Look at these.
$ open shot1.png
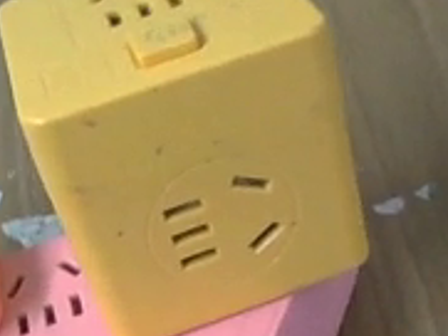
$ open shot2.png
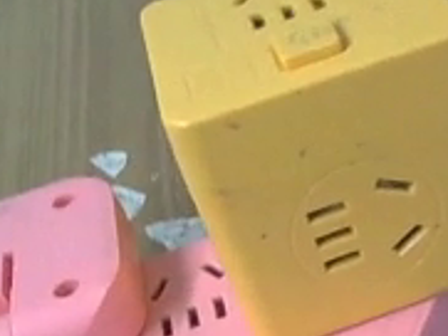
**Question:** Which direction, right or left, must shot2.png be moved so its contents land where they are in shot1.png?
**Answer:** Left.

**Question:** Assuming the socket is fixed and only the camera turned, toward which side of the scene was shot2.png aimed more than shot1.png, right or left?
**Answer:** Left.

